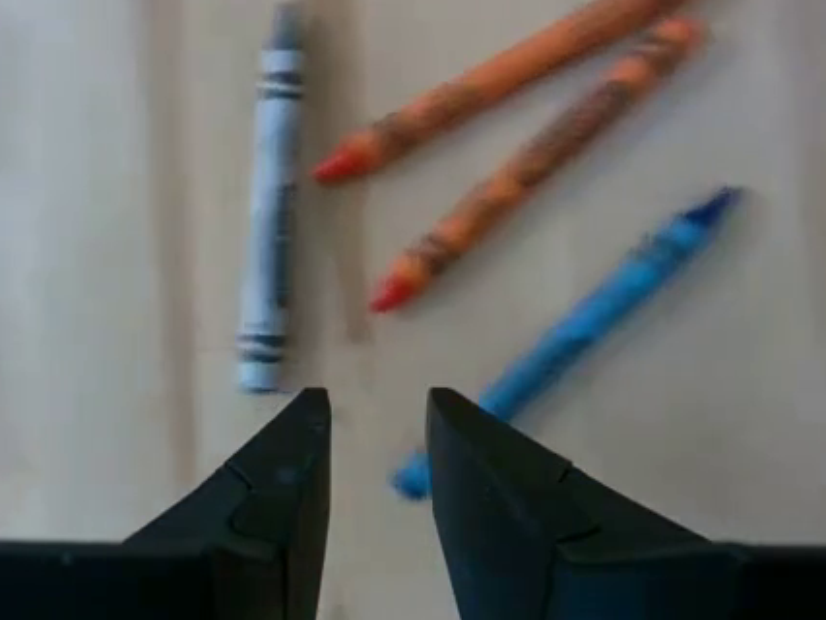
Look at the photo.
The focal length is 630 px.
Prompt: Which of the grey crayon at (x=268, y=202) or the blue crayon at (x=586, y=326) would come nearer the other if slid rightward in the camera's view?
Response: the grey crayon

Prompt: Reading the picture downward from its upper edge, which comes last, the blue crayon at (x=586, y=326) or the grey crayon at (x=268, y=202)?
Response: the blue crayon

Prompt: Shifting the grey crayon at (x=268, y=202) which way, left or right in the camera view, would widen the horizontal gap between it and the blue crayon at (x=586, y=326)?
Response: left

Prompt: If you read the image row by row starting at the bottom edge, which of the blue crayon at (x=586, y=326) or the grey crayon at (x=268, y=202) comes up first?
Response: the blue crayon

